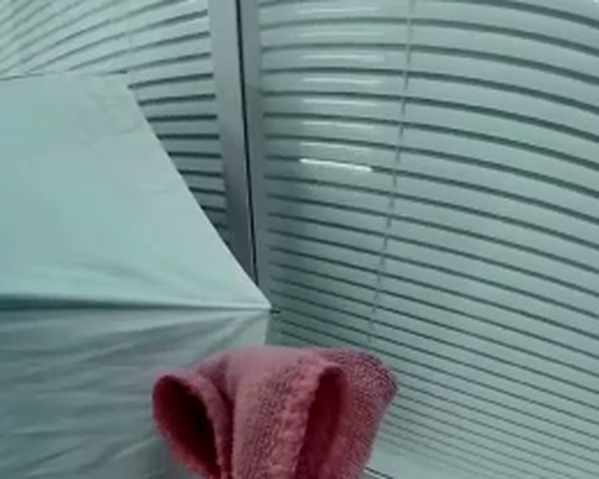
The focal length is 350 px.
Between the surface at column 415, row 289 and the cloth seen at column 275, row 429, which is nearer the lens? The cloth seen at column 275, row 429.
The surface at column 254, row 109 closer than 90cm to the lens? Yes.
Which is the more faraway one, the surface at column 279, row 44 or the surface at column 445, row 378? The surface at column 445, row 378.
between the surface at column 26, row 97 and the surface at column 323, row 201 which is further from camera The surface at column 323, row 201.
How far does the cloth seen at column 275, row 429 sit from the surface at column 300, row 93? 35.6cm.
